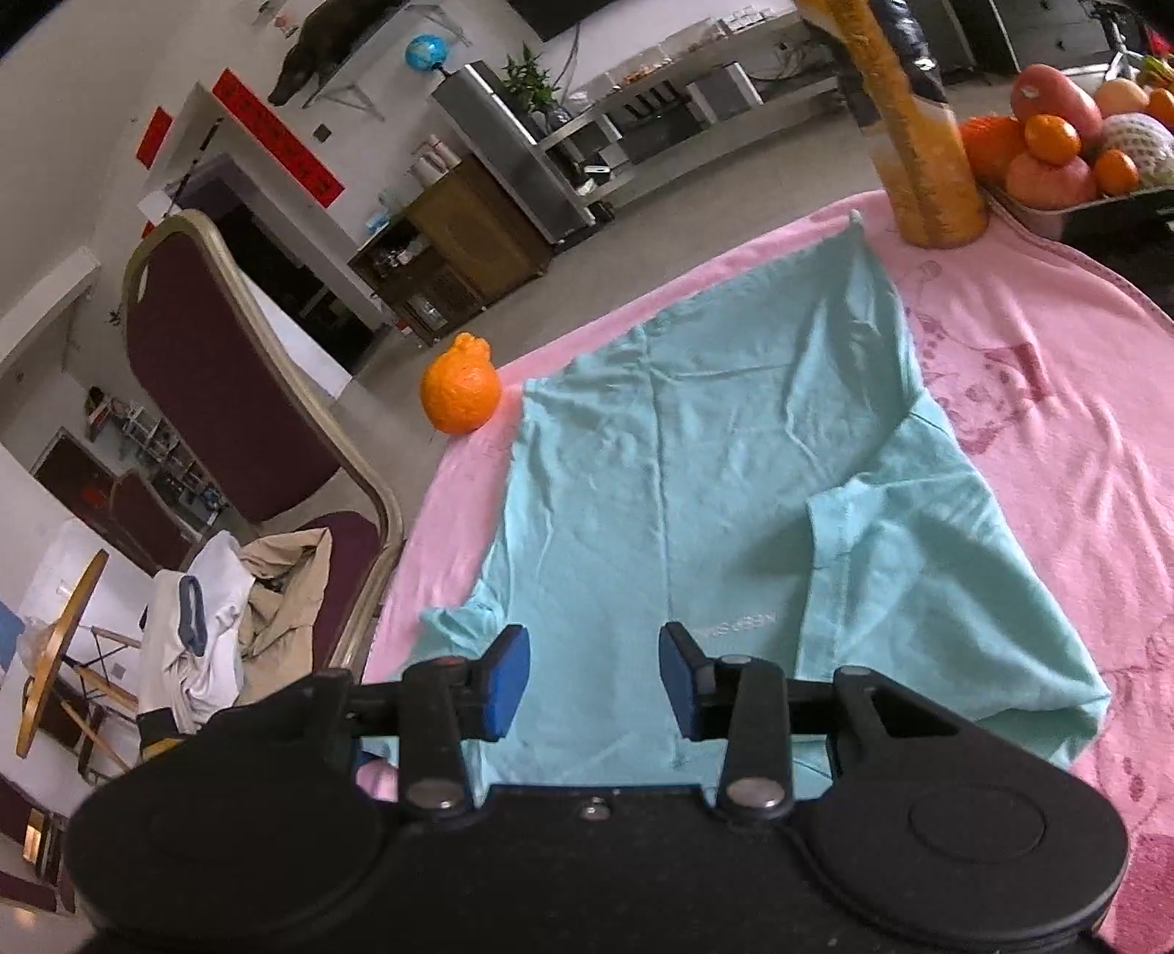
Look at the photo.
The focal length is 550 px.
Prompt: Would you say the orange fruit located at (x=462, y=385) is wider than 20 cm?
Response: nope

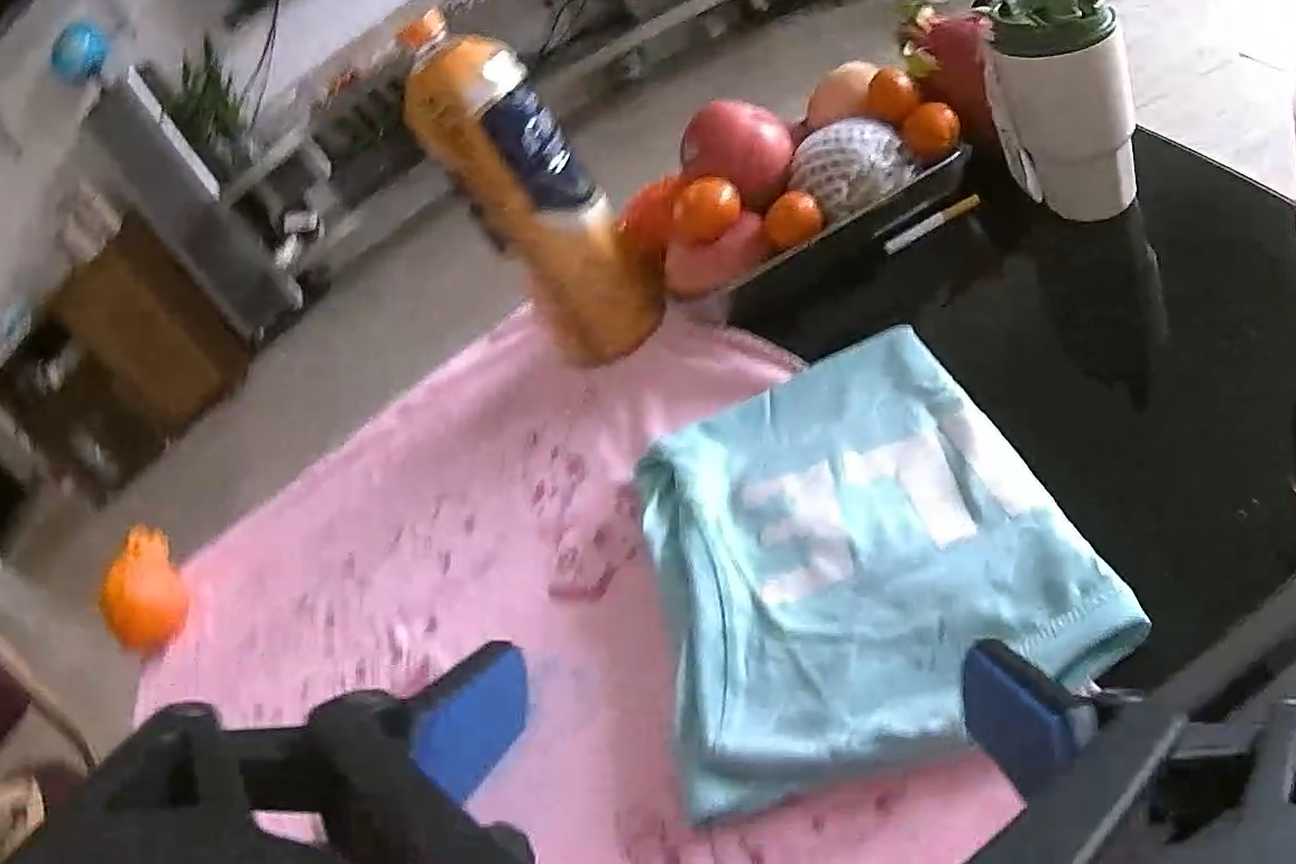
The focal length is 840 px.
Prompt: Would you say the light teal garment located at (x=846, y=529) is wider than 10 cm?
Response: yep

